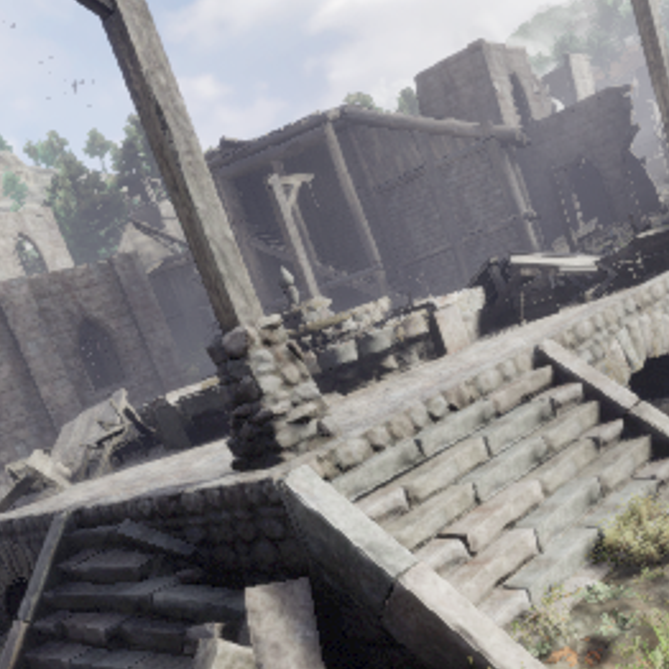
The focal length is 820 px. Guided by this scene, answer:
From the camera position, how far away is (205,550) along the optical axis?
706cm

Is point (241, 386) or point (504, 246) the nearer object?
point (241, 386)

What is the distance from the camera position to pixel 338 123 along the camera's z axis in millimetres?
32736

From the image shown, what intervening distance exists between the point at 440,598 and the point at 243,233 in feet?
91.3

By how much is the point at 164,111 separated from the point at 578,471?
4.72m

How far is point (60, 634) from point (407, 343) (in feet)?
20.3

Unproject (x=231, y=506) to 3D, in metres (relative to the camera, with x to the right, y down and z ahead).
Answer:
(-0.83, 1.42, 6.57)

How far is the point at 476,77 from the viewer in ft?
145

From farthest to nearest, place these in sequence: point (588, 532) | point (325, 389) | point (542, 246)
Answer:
point (542, 246) > point (325, 389) > point (588, 532)

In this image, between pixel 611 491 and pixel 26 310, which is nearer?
pixel 611 491

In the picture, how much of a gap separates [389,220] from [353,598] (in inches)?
1081

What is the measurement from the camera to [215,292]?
24.2 feet

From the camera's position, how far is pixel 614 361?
9.51 metres

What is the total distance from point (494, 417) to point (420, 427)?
877 millimetres

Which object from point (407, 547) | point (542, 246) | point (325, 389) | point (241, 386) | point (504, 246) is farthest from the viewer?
point (542, 246)

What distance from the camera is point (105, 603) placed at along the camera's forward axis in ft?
24.2

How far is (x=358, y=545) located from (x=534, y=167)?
41261 millimetres

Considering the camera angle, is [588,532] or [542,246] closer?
[588,532]

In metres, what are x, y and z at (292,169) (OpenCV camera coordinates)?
(-1.49, -6.10, 33.73)

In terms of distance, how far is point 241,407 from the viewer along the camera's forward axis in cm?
726

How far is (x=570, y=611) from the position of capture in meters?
5.68

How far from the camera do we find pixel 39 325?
32.6 metres

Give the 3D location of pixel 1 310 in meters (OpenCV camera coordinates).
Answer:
(-12.20, -0.61, 31.98)
